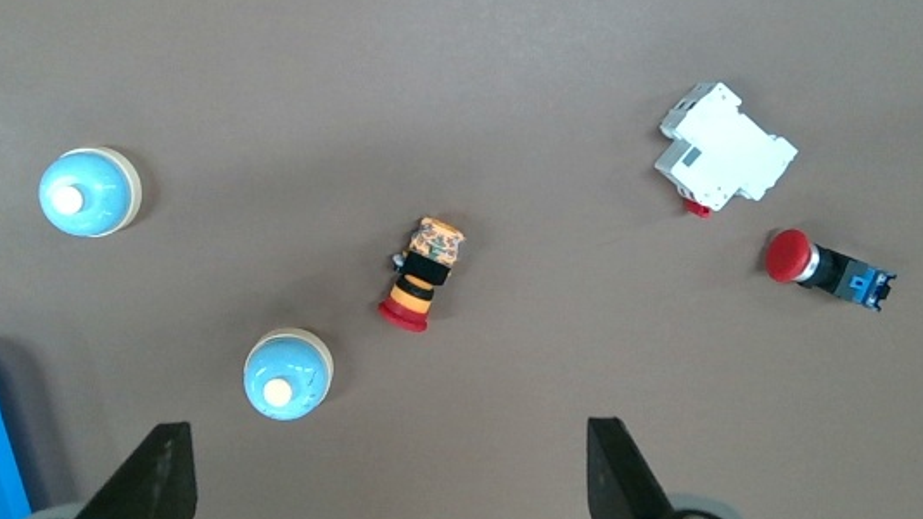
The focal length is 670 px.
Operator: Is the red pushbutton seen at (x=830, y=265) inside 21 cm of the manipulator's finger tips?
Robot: nope
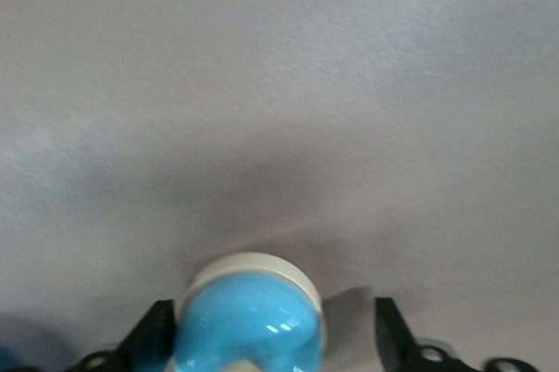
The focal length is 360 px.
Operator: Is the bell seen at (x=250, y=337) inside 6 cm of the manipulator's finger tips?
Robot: yep
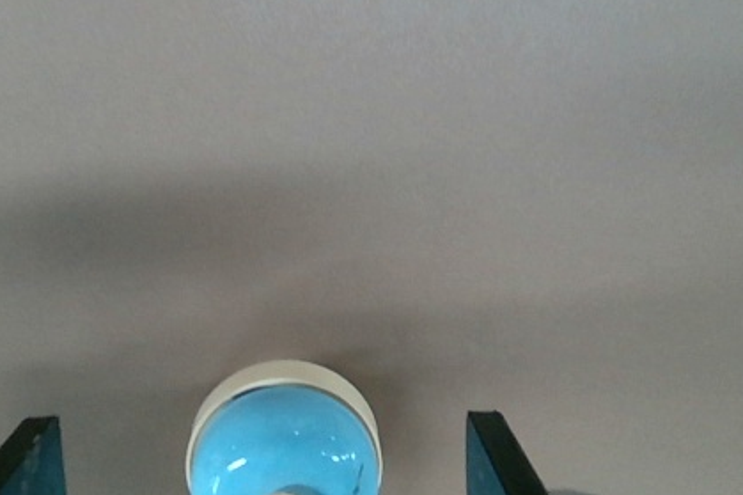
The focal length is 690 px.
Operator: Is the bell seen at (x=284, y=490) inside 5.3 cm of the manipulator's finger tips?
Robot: yep
